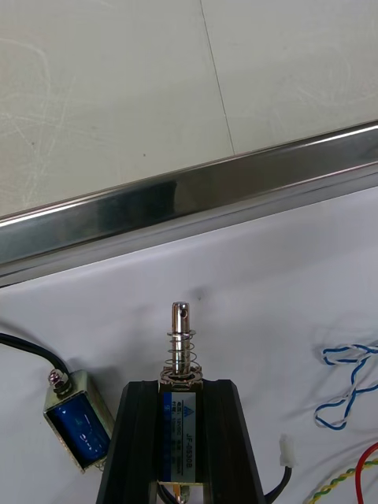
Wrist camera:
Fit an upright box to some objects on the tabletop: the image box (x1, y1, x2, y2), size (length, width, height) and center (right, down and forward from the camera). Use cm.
1. blue solenoid: [43, 369, 113, 472]; [3.5, 1.6, 1.6]; [-3.9, 5.7, 11.2] cm

